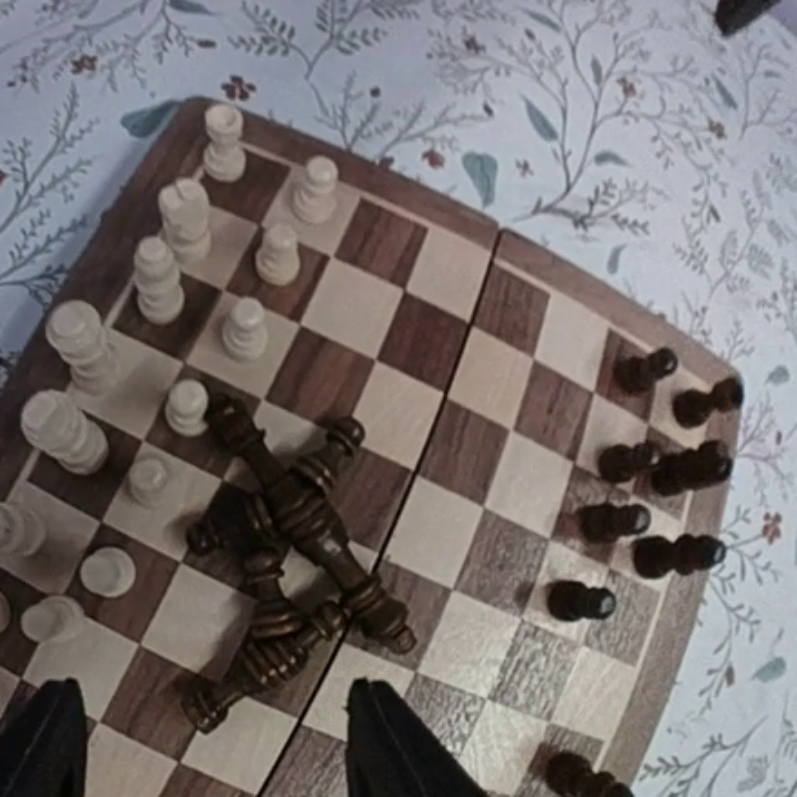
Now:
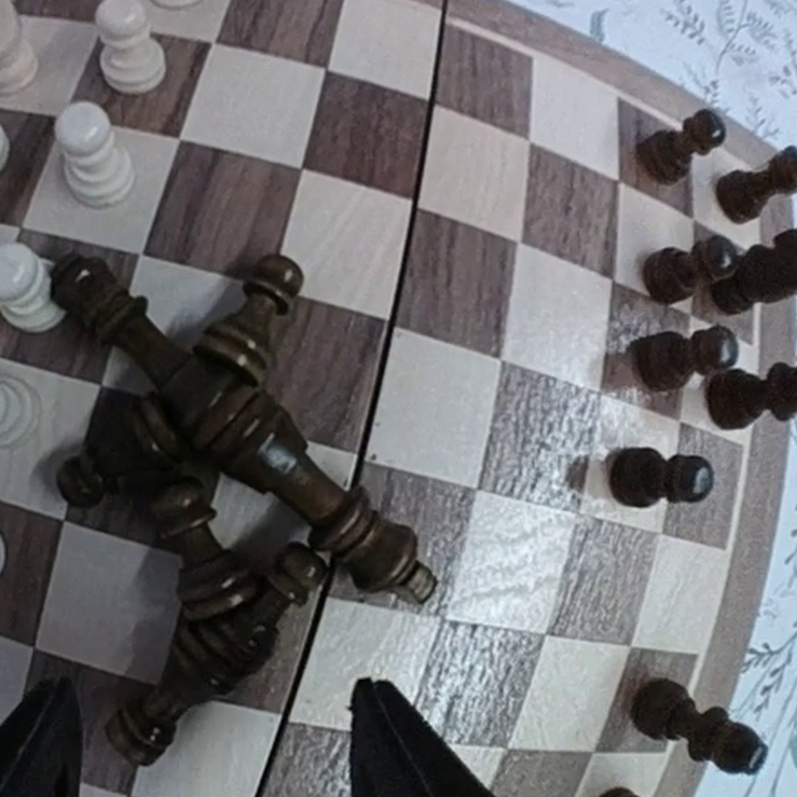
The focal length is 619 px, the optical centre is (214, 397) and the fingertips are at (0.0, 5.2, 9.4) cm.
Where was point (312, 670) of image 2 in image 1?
[324, 690]
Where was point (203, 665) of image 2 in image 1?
[260, 667]
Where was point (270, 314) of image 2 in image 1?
[340, 455]
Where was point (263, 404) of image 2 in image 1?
[327, 511]
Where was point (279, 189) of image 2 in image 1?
[359, 371]
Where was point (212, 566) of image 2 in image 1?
[277, 604]
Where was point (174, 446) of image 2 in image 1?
[269, 527]
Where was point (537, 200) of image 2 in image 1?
[530, 402]
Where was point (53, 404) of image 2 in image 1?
[188, 486]
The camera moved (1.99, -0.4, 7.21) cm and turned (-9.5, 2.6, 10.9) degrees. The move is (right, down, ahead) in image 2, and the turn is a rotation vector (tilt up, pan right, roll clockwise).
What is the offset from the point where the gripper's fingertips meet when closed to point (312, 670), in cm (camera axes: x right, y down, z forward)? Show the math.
In image 1: (324, 690)
Lens distortion: too large to triangulate
Depth by eye ≈ 12.7 cm
Right of the camera ≈ 2.2 cm
Down from the camera ≈ 6.1 cm
Offset = (right, down, depth) - fingertips = (2.2, 6.1, 12.7) - (0.0, 5.2, 9.4) = (2.2, 0.9, 3.3) cm
Between the fingers? no
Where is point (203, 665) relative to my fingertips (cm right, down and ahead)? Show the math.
In image 1: (260, 667)
Lens distortion: large, but it has little effect on this depth
Without the rotation = (260, 667) rotated by (9.5, -2.6, -10.9) degrees = (268, 542)
Parallax in y = 542 - 665 = -123 px
Pixels from centre = 542 - 397 = 145 px
Depth = (focal length * move down - pixels from centre * move ahead) / parallax = (619 * (-0.4) - 145 * 7.21) / (-123) = (-247.6 - 1045.45) / (-123) = -1293.05 / (-123) = 10.5 cm
Right of the camera ≈ -0.2 cm
Down from the camera ≈ 4.9 cm
Offset = (right, down, depth) - fingertips = (-0.2, 4.9, 10.5) - (0.0, 5.2, 9.4) = (-0.2, -0.3, 1.1) cm
Between the fingers? maybe
